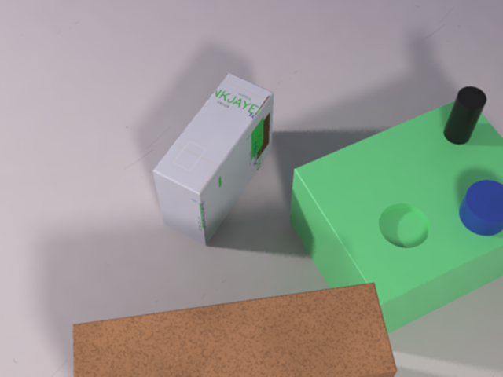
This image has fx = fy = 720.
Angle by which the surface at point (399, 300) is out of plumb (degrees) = 0
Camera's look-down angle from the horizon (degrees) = 59
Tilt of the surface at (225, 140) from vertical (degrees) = 90
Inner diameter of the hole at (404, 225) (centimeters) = 3
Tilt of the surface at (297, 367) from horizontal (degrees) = 0
